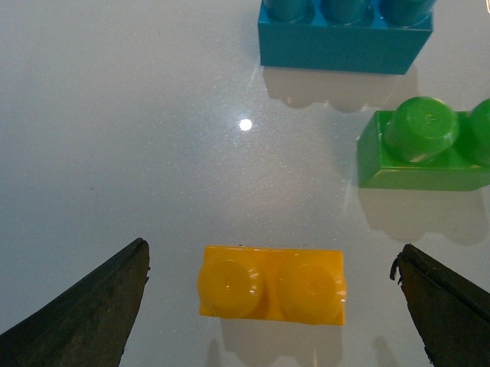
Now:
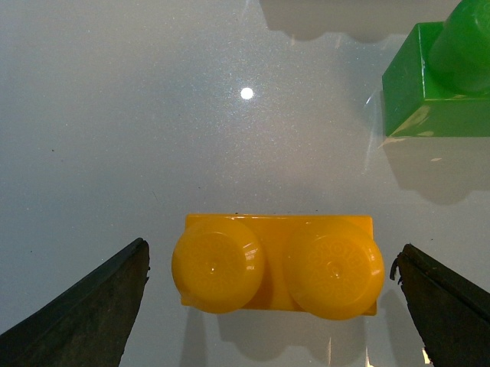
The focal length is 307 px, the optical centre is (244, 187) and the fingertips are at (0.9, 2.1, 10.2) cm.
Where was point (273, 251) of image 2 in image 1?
[269, 275]
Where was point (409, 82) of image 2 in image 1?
[372, 151]
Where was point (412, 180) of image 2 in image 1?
[380, 222]
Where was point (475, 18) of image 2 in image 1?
[408, 116]
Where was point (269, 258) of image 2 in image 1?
[267, 280]
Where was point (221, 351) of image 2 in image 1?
[225, 360]
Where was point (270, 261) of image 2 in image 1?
[267, 282]
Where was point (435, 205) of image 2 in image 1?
[398, 242]
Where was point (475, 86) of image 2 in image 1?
[416, 158]
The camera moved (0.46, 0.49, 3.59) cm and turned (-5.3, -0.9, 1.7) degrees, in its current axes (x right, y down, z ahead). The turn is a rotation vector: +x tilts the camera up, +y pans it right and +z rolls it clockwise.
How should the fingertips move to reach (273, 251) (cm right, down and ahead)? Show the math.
In image 1: (269, 275)
Lens distortion: small
With the camera's turn undone = (269, 275) rotated by (5.3, 0.9, -1.7) degrees = (275, 244)
Shift in y = 244 − 251 = -7 px, too small to triangulate
Depth ≈ 9.2 cm
Right of the camera = (x − centre x) × depth ÷ focal length = (273 − 244) × 9.2 ÷ 307 = 0.9 cm
Down from the camera = (y − centre y) × depth ÷ focal length = (251 − 187) × 9.2 ÷ 307 = 1.9 cm
Offset = (right, down, depth) − fingertips = (0.9, 1.9, 9.2) − (0.9, 2.1, 10.2) = (0.0, -0.2, -1.0) cm
Between the fingers? yes
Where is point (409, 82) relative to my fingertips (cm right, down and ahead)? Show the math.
In image 1: (372, 151)
Lens distortion: small
With the camera's turn undone = (372, 151) rotated by (5.3, 0.9, -1.7) degrees = (378, 117)
Shift in y = 117 − 82 = 35 px
Pixels from centre = 117 − 187 = -70 px
Depth = (focal length × move down − pixels from centre × move ahead) ÷ shift = (307 × 0.49 − (-70) × 3.59) ÷ 35 = (150.43 − (-251.3)) ÷ 35 = 401.73 ÷ 35 = 11.5 cm
Right of the camera = (x − centre x) × depth ÷ focal length = (409 − 244) × 11.5 ÷ 307 = 6.2 cm
Down from the camera = (y − centre y) × depth ÷ focal length = (82 − 187) × 11.5 ÷ 307 = -3.9 cm
Offset = (right, down, depth) − fingertips = (6.2, -3.9, 11.5) − (0.9, 2.1, 10.2) = (5.3, -6.0, 1.3) cm
Between the fingers? no
